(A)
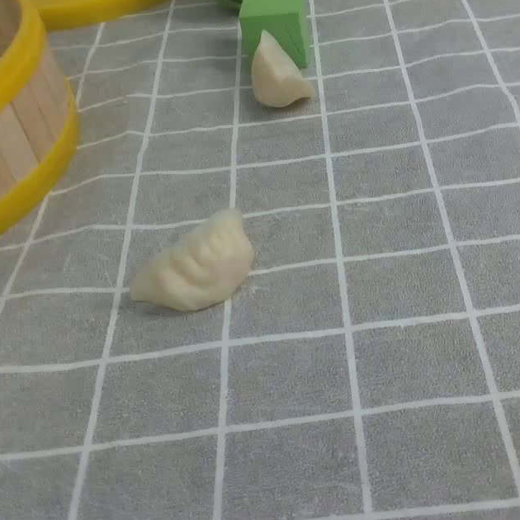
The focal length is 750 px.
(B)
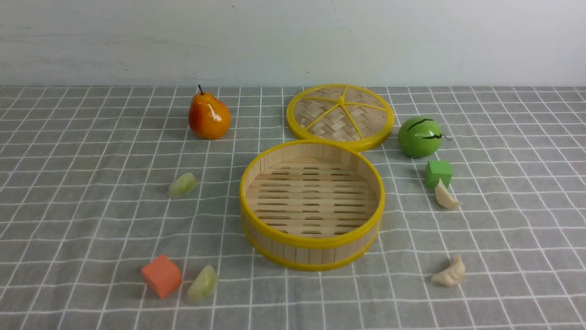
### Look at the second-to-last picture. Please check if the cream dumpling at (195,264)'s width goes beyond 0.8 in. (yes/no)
yes

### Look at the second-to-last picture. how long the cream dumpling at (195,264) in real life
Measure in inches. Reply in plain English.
Roughly 1.9 in at its longest.

